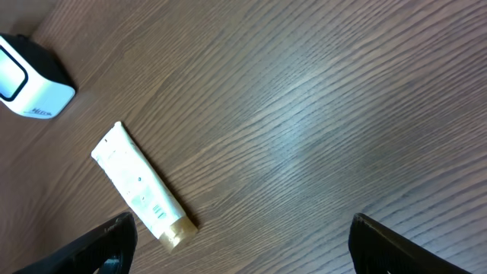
[request] how far from the tube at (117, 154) are the gripper tips right now
No need to be exact.
[reply] It measures 340 mm.
